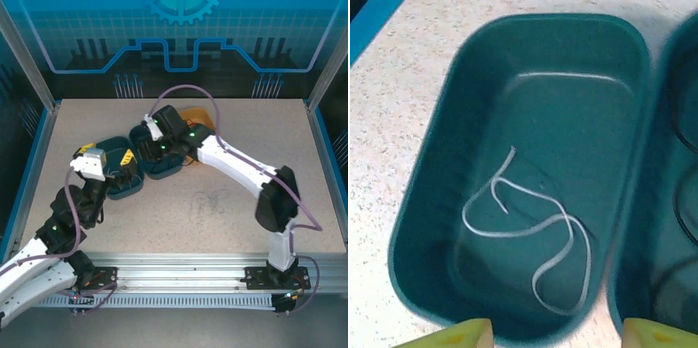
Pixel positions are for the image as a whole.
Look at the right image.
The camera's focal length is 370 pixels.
would 50 centimetres of forward travel leave the gripper short of the rounded teal tray at pixel (x=426, y=205)
1: No
2: Yes
Answer: 1: No
How much do the fingers need to go left or right to get in line with the rounded teal tray at pixel (x=426, y=205)?
1: 10.3 centimetres left
2: 10.3 centimetres right
Answer: 1: 10.3 centimetres left
